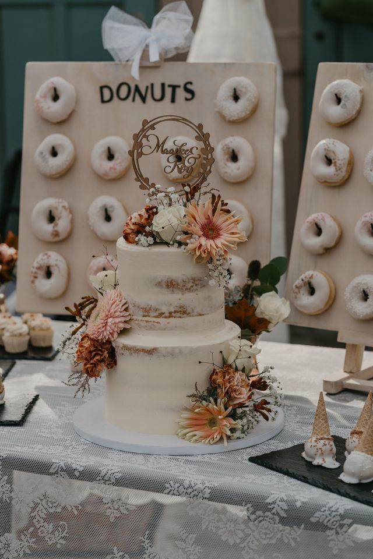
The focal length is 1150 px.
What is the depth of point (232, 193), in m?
2.12
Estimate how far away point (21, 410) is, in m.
1.81
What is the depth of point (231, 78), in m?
2.11
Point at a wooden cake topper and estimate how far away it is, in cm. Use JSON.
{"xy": [173, 154], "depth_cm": 172.2}
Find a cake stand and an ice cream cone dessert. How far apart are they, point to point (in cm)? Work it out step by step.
Cake stand: pixel (158, 443), depth ≈ 166.9 cm
Ice cream cone dessert: pixel (320, 440), depth ≈ 161.9 cm
Offset in the image plane ≈ 23.0 cm
Depth offset = 166.9 - 161.9 = 5.0 cm
Distance = sqrt(offset in the image plane^2 + depth offset^2) = sqrt(23.0^2 + 5.0^2) = 23.5 cm
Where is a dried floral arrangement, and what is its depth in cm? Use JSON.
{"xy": [95, 331], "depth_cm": 170.9}
